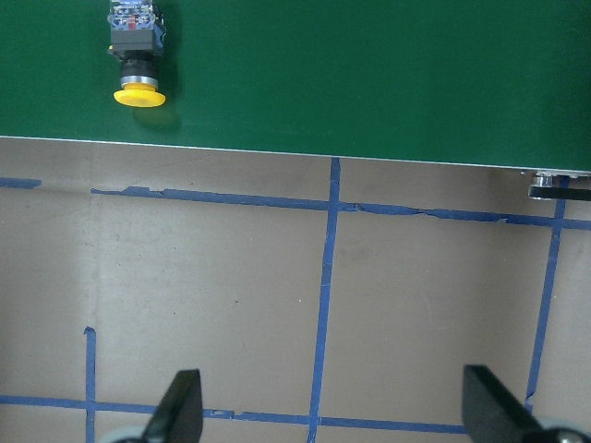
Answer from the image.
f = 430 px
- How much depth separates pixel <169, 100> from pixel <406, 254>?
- The difference in camera distance, pixel <406, 254> minus pixel <169, 100>, is 9.1 centimetres.
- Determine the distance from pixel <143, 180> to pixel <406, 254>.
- A straight line from pixel <143, 180> to pixel <406, 254> would be 28.3 centimetres long.
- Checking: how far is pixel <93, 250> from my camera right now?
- Relative to the camera, pixel <93, 250> sits at a depth of 44.9 centimetres.
